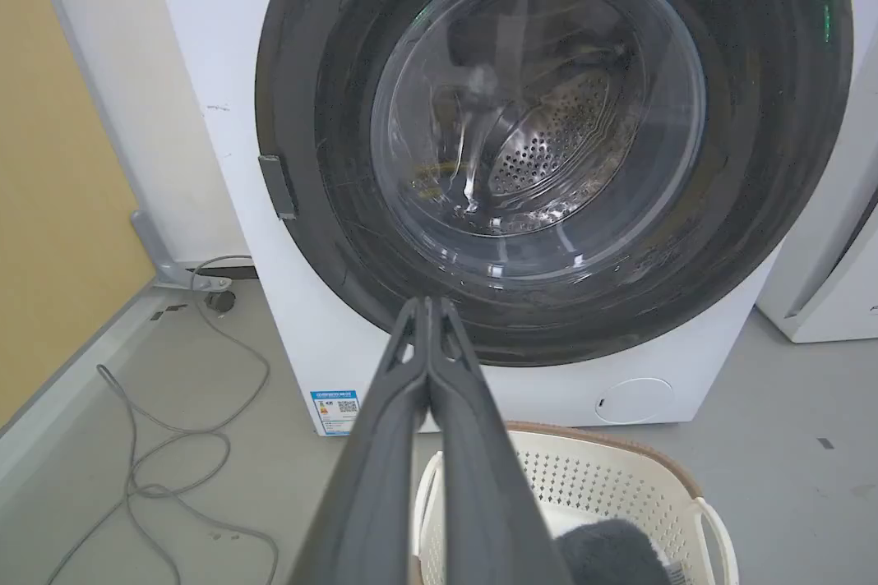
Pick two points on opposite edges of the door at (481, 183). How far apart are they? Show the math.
True span ≈ 48.5 cm
Opposite edges: (266, 183), (816, 183)
Span in the image = 816 - 266 = 550 px
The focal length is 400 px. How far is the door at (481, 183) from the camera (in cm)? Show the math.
Distance = focal length · true span / span in the image = 400 · 48.5 / 550 = 35.3 cm
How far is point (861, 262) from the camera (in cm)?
65.1
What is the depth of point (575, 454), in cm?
51.8
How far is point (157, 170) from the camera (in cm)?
95.1
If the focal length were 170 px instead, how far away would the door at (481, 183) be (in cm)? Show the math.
Distance = focal length · true span / span in the image = 170 · 48.5 / 550 = 15.0 cm
